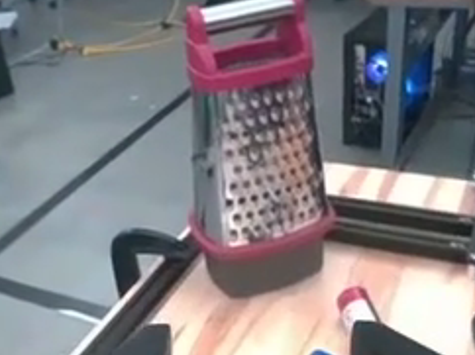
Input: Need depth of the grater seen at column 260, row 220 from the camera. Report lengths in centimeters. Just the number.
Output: 67.1
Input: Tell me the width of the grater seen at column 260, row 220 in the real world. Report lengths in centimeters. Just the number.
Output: 12.9
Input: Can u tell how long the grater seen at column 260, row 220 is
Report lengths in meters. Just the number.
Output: 0.307
